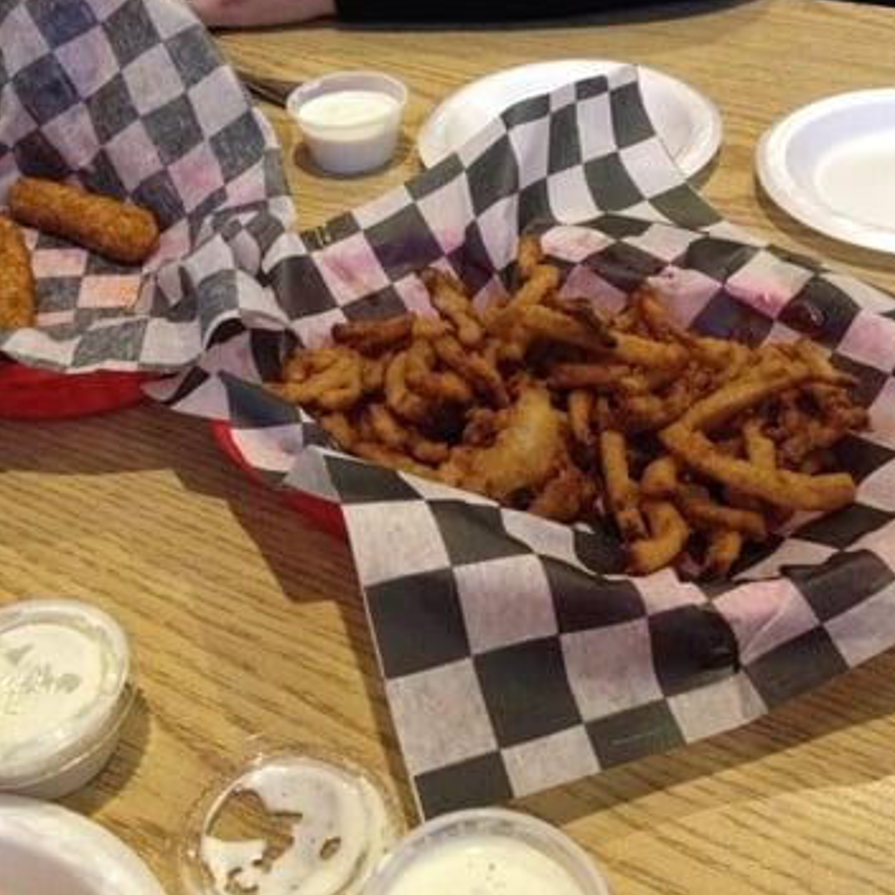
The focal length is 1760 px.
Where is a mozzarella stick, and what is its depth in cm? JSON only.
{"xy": [85, 219], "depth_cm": 74.2}
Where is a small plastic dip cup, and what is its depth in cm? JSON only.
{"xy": [26, 700], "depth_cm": 52.7}
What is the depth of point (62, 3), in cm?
76.4
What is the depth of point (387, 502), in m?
0.542
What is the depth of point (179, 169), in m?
0.753
